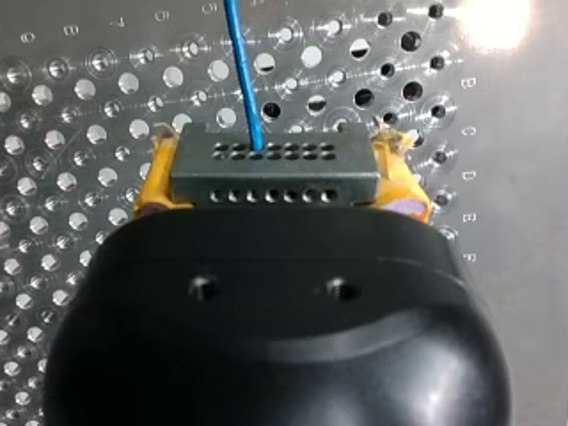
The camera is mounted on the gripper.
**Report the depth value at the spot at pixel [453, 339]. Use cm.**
7.6

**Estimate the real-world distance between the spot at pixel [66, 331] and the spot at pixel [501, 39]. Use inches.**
8.2

